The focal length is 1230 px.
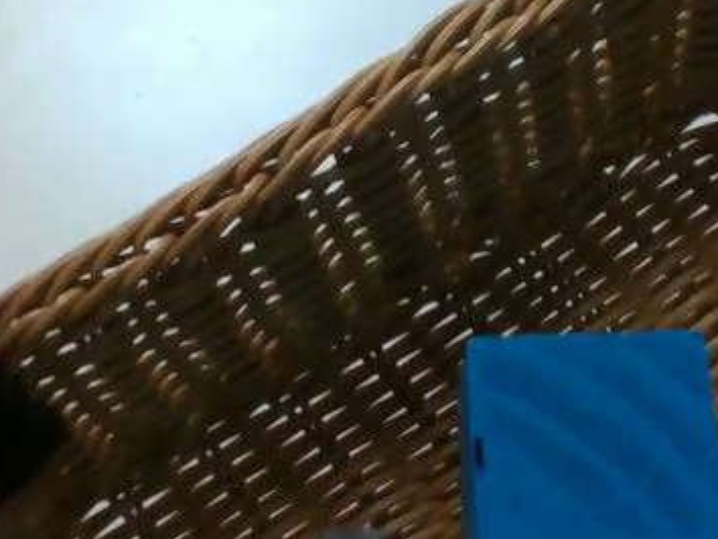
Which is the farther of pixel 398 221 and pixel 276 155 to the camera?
pixel 398 221

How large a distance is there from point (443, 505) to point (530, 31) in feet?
0.429

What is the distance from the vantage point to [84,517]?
1.100ft

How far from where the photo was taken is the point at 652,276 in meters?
0.363

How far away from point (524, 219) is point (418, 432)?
0.232 ft

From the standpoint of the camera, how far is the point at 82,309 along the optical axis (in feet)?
0.863

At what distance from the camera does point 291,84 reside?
0.482m

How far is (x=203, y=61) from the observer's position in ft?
1.598

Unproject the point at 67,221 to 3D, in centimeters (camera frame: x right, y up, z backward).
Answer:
(-10.9, 1.8, -46.0)

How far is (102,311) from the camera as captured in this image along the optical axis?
0.267 meters

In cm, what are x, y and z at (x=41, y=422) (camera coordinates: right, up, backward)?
(-6.9, -3.3, -26.6)

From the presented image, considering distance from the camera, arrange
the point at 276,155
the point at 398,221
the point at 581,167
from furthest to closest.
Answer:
the point at 581,167 → the point at 398,221 → the point at 276,155

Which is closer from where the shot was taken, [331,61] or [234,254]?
[234,254]

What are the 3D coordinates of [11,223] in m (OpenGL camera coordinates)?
(-0.130, 0.017, -0.461)

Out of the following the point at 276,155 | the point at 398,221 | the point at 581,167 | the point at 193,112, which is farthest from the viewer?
the point at 193,112

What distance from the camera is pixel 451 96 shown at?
29.0cm

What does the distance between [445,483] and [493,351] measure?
7.6cm

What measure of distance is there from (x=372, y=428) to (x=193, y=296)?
8.3 centimetres

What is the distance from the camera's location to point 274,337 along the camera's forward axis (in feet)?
1.068

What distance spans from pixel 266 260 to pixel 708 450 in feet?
0.357

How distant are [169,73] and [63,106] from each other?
43 millimetres

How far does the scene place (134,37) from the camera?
492 millimetres
